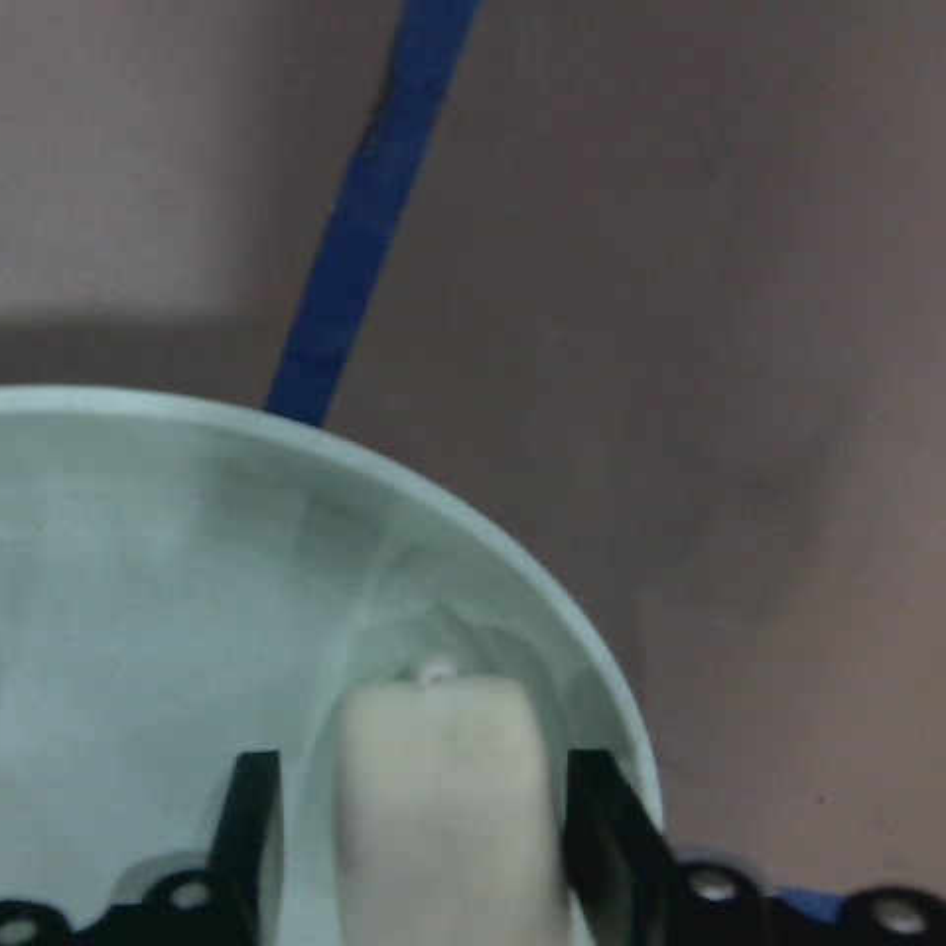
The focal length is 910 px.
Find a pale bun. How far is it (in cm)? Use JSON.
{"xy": [444, 769], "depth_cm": 14.2}
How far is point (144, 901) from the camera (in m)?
0.111
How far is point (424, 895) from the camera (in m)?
0.138
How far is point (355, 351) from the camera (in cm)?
14.5
